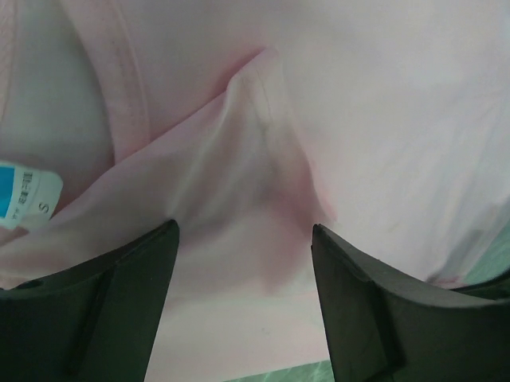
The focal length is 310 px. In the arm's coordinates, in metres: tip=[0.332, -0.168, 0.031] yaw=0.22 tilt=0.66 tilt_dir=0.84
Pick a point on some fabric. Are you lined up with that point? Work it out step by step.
Fabric: at (249, 121)
Going straight down, the gripper lands at: (226, 213)
Error right in the picture ≈ 0.013 m
Error up in the picture ≈ 0.047 m
Picture right, in the arm's axes = (cos(yaw), sin(yaw)) = (cos(0.22), sin(0.22)) = (0.976, 0.218)
Picture up, in the arm's axes = (-sin(yaw), cos(yaw)) = (-0.218, 0.976)
Move = error right · picture right + error up · picture up = 0.013 · (0.976, 0.218) + 0.047 · (-0.218, 0.976) = (0.002, 0.049) m
New position = tip + move = (0.332, -0.168) + (0.002, 0.049) = (0.334, -0.119) m
Length of the move = √(0.002² + 0.049²) = 0.049 m
Lined up (within 0.02 m)? 0.049 ≥ 0.02, so no
